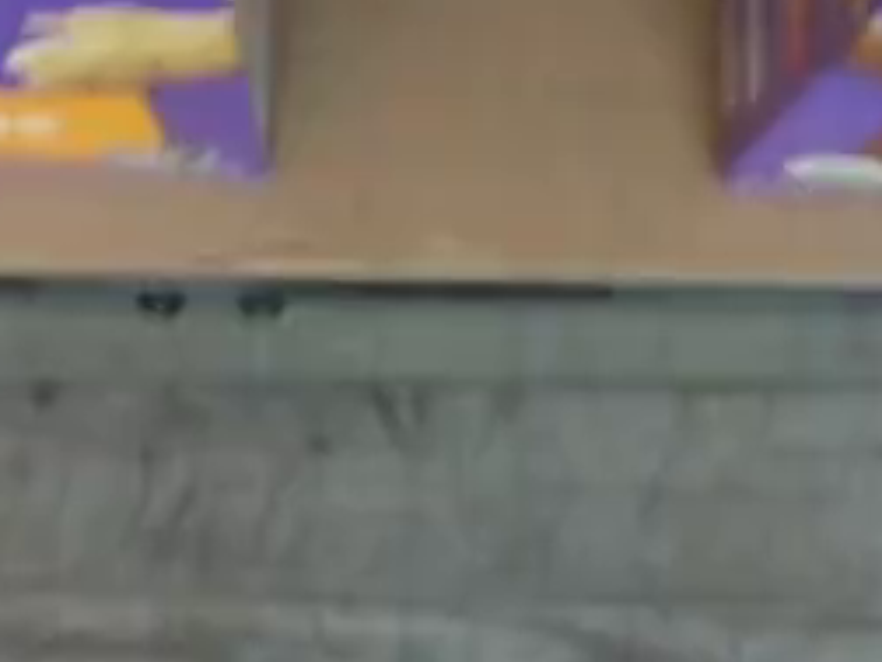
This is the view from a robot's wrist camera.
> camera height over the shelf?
40.2 centimeters.
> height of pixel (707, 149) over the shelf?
0.0 centimeters.
